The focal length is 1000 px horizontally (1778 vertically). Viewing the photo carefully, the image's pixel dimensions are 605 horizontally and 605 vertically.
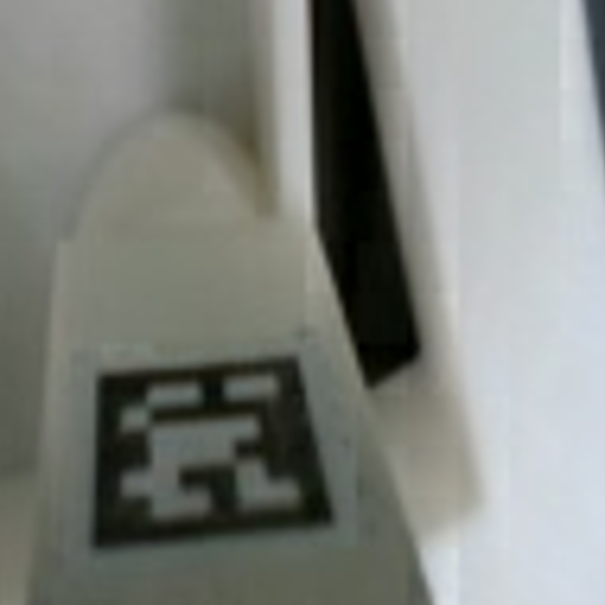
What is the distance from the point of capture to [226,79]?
14.4 cm

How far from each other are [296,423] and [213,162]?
5.0 cm

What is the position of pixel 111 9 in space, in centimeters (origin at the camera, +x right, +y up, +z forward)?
(-2.7, 2.3, 13.9)

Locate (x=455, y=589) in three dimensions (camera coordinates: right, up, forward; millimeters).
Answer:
(20, -21, 135)

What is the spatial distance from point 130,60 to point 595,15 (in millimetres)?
67

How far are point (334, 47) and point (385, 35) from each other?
0.087 ft

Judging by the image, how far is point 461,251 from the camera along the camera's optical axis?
0.414 feet

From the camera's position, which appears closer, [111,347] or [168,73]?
[111,347]

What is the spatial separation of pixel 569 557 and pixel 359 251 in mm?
38

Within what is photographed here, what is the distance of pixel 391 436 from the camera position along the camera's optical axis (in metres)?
0.146

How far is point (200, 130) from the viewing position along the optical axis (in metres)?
0.142

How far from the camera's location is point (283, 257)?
109 mm

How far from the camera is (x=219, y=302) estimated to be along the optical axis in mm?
102

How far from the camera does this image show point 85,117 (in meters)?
0.141

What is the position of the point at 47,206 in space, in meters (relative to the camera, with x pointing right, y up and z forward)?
(-0.037, 0.008, 0.143)

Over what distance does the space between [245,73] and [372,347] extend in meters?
0.032

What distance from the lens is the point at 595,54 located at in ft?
0.503

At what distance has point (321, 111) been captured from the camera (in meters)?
0.148

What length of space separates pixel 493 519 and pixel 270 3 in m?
0.048
